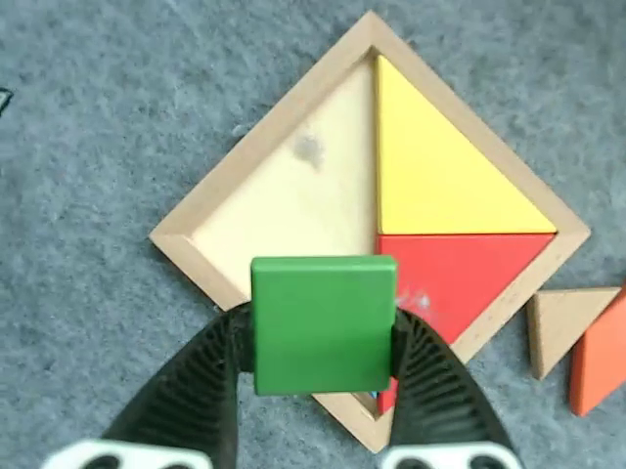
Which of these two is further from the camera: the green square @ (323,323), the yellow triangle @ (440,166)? the yellow triangle
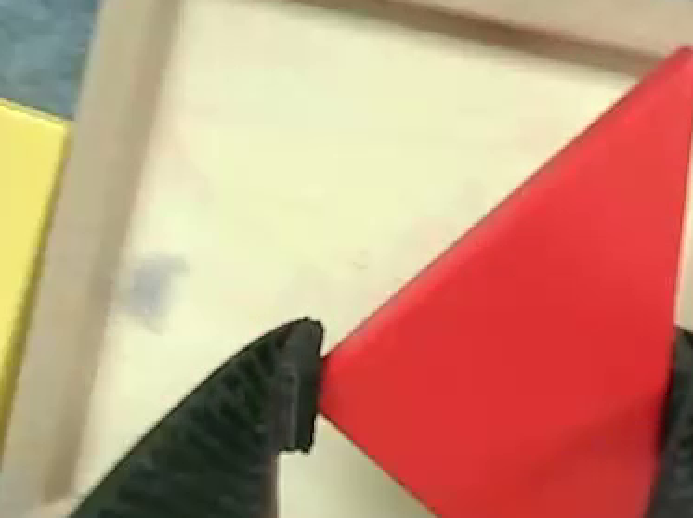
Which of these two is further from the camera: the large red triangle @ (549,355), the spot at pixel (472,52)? the spot at pixel (472,52)
